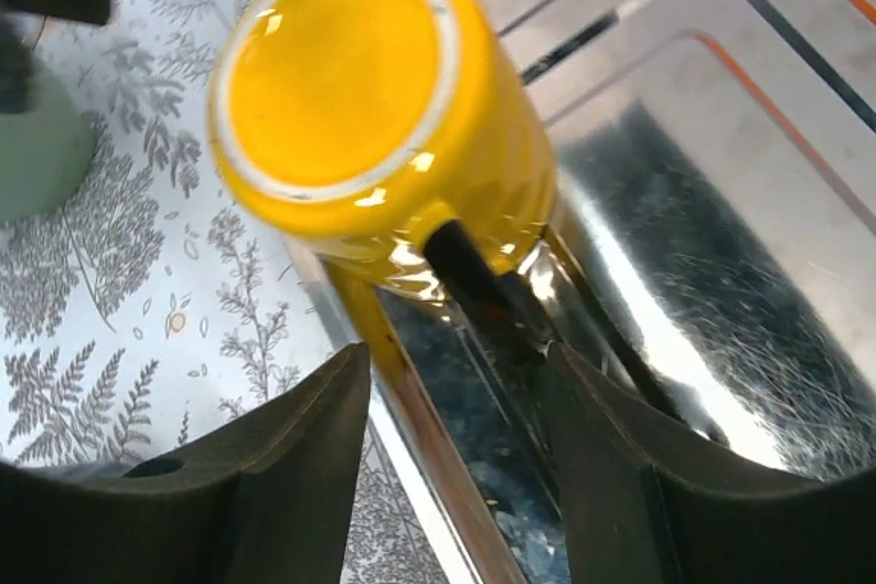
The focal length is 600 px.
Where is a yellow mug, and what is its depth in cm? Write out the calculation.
Location: (375, 125)
Edge pixels: (249, 207), (507, 60)
Size in the image = √((507 - 249)² + (207 - 60)²) = 297 px
Real size ≈ 7.5 cm
Distance from the camera = focal length × real size / size in the image = 600 × 7.5 / 297 = 15.2 cm
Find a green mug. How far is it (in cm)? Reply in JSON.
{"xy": [32, 156], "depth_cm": 25.3}
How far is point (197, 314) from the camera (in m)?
0.254
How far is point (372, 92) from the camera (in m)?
0.147
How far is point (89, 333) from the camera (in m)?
0.270
